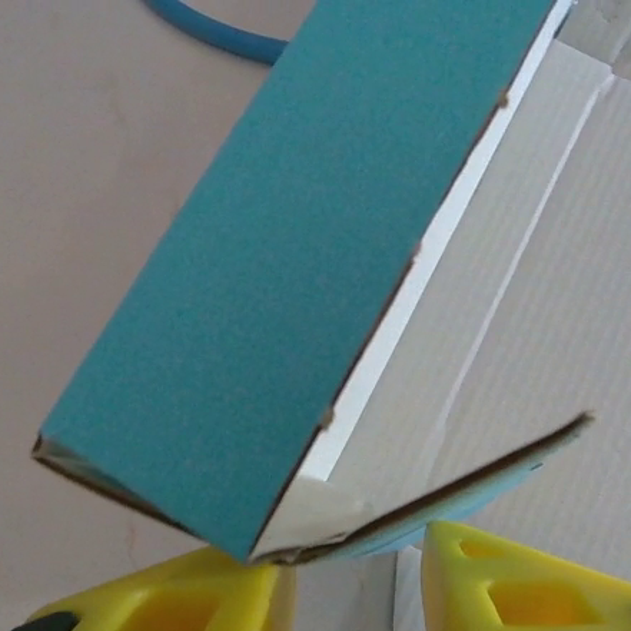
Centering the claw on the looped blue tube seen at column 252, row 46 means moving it 0.040 metres to the left and 0.082 metres up.
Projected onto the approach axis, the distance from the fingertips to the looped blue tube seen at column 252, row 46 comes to 0.181 metres.
